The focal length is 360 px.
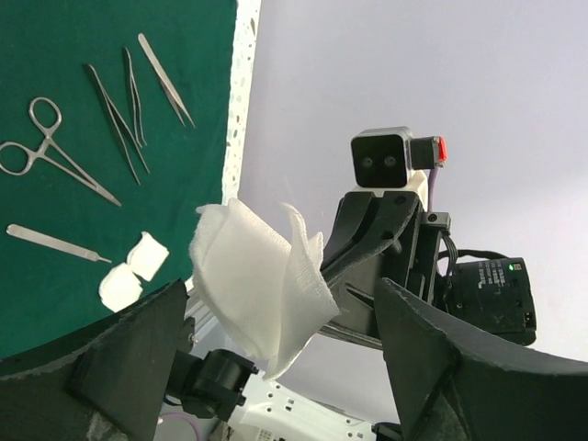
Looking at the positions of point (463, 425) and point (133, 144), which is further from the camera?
point (133, 144)

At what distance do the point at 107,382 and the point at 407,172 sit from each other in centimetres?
22.8

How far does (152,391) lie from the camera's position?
111 millimetres

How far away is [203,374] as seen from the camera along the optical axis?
1.594ft

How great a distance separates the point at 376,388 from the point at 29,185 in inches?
28.69

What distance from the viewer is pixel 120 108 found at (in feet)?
1.185

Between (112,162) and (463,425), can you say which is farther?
(112,162)

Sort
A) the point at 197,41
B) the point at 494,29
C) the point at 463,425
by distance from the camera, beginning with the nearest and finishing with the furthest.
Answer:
the point at 463,425 < the point at 197,41 < the point at 494,29

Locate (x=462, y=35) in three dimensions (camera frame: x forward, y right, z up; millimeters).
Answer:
(570, 262, 303)

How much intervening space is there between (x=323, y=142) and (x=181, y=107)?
296 millimetres

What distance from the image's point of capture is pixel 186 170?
50.4cm

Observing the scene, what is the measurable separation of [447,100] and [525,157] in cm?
15.9

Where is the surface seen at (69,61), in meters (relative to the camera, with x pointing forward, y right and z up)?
(0.295, -0.192, 0.136)

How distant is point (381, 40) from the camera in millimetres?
605

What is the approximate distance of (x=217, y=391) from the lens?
0.472 meters

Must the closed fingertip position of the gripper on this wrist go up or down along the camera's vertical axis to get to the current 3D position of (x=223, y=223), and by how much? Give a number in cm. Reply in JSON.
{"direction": "up", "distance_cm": 2.4}

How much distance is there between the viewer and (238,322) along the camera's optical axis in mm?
128

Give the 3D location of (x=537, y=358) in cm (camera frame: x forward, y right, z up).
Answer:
(6.8, 4.5, -2.6)

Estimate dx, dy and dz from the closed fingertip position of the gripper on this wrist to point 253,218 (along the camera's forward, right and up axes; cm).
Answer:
(-1.3, -0.9, 2.6)

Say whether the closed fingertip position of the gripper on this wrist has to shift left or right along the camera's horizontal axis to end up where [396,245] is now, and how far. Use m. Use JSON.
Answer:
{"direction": "right", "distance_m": 0.067}

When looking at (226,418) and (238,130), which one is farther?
(238,130)

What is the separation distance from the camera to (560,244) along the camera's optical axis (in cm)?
60.5

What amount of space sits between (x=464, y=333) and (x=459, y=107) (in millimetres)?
600

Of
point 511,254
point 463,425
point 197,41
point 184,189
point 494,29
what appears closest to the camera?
point 463,425

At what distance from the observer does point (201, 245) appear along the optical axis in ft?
0.410

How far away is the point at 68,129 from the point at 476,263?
1.188 feet

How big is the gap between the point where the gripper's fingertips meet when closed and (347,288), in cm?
5.1
